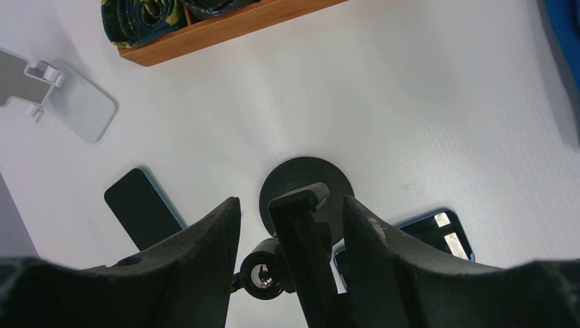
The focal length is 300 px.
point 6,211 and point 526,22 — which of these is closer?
point 526,22

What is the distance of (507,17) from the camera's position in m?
0.31

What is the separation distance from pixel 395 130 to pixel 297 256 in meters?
0.24

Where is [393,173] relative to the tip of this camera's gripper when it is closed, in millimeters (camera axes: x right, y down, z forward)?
(114, -9, 186)

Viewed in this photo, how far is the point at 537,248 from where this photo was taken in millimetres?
317

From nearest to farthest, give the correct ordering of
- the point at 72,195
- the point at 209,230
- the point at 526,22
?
the point at 209,230
the point at 526,22
the point at 72,195

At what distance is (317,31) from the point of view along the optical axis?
33.8cm

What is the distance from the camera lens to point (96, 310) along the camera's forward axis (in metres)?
0.04

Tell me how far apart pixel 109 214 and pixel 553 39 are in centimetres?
56.0

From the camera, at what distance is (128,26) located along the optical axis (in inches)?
12.73

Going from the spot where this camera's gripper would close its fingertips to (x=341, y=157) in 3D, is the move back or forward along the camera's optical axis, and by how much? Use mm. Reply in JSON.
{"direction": "forward", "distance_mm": 194}

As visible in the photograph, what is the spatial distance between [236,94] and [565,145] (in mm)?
363

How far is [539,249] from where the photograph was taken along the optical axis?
1.040 ft

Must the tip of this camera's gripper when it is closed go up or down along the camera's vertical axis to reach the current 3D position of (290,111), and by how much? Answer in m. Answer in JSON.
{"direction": "up", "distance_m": 0.082}

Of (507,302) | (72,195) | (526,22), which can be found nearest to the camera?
(507,302)

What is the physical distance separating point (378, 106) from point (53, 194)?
1.470 ft

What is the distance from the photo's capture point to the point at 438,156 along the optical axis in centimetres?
32.6

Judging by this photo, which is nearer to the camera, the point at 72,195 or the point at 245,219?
the point at 245,219

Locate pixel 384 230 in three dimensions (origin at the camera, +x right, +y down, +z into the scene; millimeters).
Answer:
(29, 22, 96)

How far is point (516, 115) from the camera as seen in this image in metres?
0.31

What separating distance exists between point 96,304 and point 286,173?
29.7cm

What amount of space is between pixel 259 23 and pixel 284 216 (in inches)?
10.66

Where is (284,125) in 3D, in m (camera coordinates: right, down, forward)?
(-0.012, -0.047, 0.351)

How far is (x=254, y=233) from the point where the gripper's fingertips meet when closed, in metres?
0.23

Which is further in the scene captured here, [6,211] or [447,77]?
[6,211]

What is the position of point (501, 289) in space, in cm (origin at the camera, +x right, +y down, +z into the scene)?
(2.7, 1.6, 3.9)

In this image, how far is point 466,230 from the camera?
0.33 m
